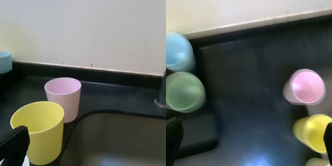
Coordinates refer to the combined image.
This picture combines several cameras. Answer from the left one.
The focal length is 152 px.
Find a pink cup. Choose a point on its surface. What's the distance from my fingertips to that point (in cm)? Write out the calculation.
Where the fingertips would meet: at (103, 131), depth: about 9.9 cm
Pink cup: at (62, 96), depth: about 29.2 cm
Forward = object depth - fingertip depth = 29.2 - 9.9 = 19.3 cm
Right of the fingertips: about -7.9 cm
Down from the fingertips: about -0.7 cm
Total distance = sqrt(forward^2 + right^2 + down^2) = sqrt(19.3^2 + (-7.9)^2 + (-0.7)^2) = 20.9 cm
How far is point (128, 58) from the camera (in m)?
0.493
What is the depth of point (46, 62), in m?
0.529
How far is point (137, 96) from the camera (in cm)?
44.8
